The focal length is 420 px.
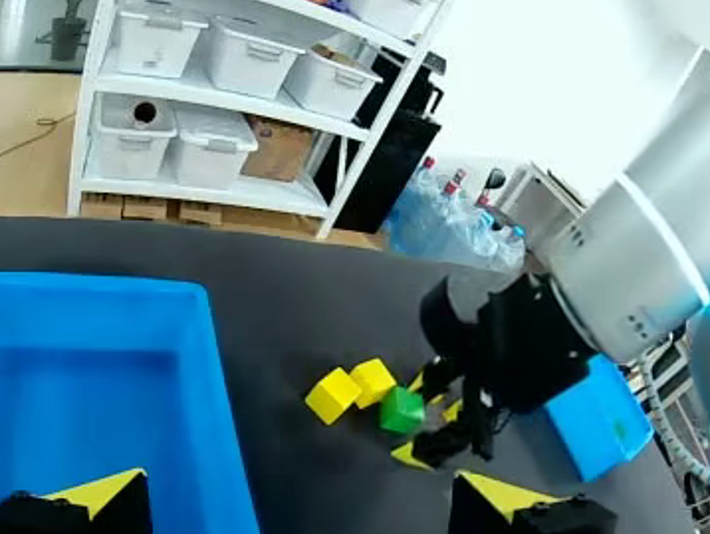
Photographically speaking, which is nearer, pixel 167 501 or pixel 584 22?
pixel 167 501

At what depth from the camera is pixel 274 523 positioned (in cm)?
24.2

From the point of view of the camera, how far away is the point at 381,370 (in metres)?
0.371

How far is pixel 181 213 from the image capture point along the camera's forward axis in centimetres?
153.7

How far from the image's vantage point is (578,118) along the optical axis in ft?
8.396

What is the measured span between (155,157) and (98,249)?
1.169m

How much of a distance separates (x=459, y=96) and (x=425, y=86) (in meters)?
0.487

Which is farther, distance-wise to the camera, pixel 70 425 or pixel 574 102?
pixel 574 102

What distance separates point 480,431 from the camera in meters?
0.263

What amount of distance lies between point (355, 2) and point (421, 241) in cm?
111.5

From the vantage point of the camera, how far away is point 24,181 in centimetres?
126.0

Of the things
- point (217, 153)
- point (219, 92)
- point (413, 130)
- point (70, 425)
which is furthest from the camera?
point (413, 130)

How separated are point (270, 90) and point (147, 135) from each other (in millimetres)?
457

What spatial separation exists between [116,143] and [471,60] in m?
1.793

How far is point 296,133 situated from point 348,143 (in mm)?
255

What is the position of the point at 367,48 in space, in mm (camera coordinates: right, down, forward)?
(89, -1031, 1780)

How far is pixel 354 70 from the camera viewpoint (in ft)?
4.726

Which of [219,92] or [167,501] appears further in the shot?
[219,92]

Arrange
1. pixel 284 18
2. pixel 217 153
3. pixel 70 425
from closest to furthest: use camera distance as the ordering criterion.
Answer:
pixel 70 425, pixel 217 153, pixel 284 18

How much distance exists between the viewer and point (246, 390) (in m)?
0.316

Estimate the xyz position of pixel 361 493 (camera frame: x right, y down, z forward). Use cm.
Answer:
(0.9, 17.6, 29.4)

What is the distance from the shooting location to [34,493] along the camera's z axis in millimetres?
169

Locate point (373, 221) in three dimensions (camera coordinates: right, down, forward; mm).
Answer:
(97, -231, 2105)
